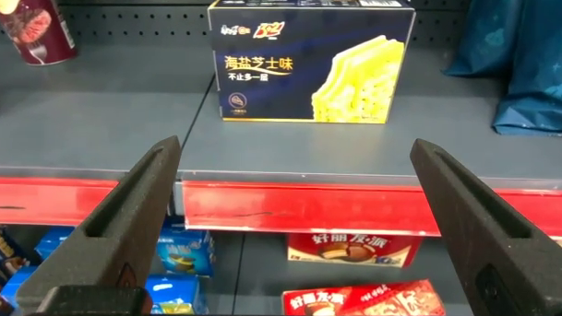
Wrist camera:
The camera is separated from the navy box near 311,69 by 11.1 inches.
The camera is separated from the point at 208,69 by 16.0 inches.
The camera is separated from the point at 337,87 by 11.5 inches.
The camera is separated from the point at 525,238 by 3.0 inches.
